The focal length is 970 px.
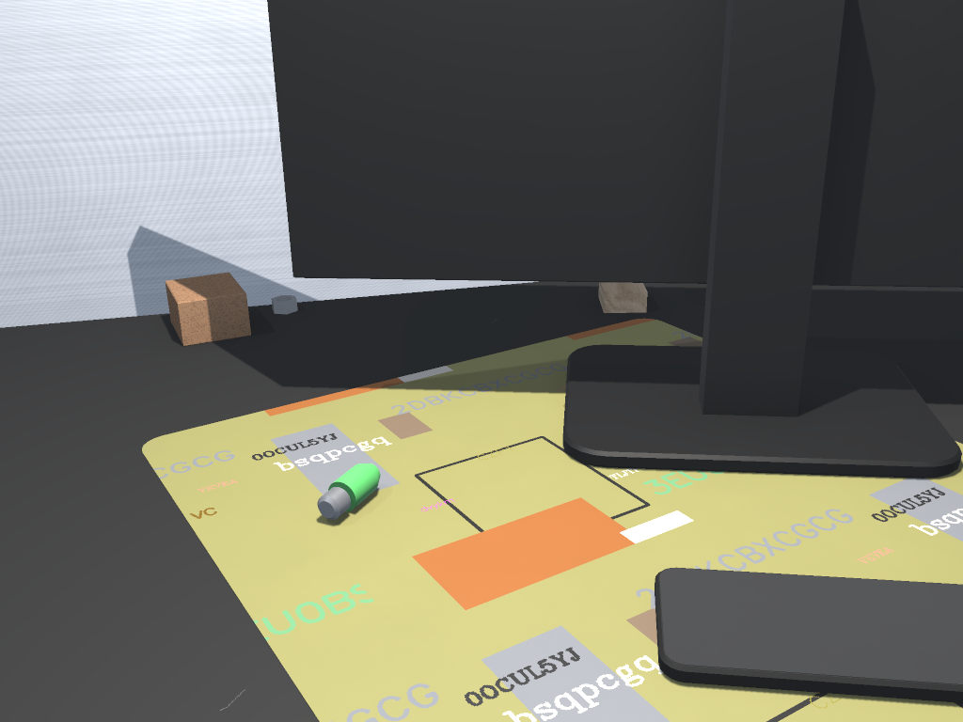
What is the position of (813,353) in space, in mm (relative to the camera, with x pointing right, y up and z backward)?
(228, 5, -667)

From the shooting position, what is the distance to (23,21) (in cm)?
76.3

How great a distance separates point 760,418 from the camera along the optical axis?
57.3 cm

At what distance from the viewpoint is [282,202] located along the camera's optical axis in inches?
33.82

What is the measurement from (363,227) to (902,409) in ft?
1.122

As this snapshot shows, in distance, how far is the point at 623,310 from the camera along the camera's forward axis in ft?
2.573

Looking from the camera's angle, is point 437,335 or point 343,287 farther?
point 343,287

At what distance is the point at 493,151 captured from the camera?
561 mm

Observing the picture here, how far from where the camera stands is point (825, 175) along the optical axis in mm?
546

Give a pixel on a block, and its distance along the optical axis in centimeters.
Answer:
(623, 297), 78.0 centimeters

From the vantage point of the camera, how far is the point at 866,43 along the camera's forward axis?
1.700 ft

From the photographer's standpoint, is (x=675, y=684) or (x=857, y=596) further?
(x=857, y=596)

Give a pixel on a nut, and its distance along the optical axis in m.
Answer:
(284, 305), 0.793 m

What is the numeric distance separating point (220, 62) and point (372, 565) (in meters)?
0.519

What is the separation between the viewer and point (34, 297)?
2.760ft

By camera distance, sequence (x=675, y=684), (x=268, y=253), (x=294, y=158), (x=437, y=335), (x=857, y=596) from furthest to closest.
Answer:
(x=268, y=253) → (x=437, y=335) → (x=294, y=158) → (x=857, y=596) → (x=675, y=684)

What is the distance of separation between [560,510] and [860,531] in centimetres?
14.7

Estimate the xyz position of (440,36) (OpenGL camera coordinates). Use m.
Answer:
(-0.023, 0.181, -0.540)

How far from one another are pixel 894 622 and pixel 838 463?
5.48 inches
